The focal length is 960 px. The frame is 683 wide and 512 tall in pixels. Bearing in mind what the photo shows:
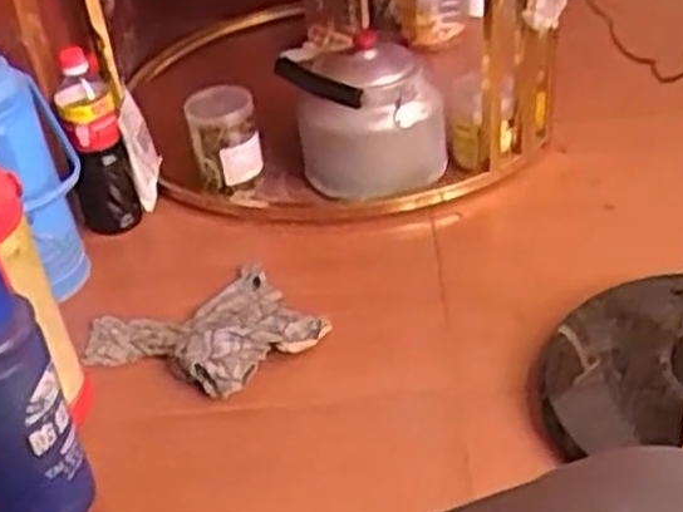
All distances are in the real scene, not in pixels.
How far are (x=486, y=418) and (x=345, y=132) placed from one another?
1.438ft

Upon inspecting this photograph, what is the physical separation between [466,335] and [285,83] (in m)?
0.409

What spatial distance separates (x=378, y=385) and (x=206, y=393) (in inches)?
7.50

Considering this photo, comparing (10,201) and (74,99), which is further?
(74,99)

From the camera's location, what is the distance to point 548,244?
1193mm

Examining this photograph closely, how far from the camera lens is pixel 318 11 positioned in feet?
5.359

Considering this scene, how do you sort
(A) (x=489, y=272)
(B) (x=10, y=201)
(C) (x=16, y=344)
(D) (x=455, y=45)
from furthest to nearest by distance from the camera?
(D) (x=455, y=45) > (A) (x=489, y=272) > (B) (x=10, y=201) > (C) (x=16, y=344)

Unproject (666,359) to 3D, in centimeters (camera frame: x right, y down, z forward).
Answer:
(33.2, 10.6, 98.6)

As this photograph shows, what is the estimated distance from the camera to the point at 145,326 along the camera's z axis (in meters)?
1.137

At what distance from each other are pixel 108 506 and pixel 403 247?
0.487 meters

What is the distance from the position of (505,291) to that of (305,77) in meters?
0.365

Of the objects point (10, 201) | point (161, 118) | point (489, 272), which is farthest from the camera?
point (161, 118)

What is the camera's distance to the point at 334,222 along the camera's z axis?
1.268m

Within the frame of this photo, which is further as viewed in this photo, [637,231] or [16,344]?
[637,231]

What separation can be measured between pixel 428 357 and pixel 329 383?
116mm

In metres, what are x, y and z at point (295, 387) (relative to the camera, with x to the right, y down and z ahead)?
(-0.051, 0.145, 1.056)

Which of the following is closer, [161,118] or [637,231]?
[637,231]

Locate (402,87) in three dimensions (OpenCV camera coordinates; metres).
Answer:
(0.076, -0.212, 1.204)

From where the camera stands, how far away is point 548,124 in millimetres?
1333

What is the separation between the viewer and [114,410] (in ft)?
3.448

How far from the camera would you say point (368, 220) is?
1.265 metres

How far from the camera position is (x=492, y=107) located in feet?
4.102

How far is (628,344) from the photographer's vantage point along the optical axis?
3.329 feet
